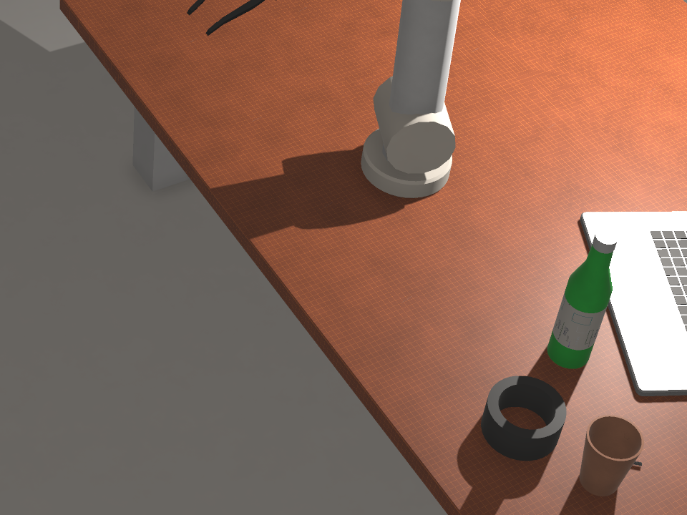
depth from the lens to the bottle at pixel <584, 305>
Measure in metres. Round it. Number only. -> 2.1
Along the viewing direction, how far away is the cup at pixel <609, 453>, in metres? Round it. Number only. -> 2.1
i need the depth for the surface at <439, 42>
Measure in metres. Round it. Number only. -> 2.2
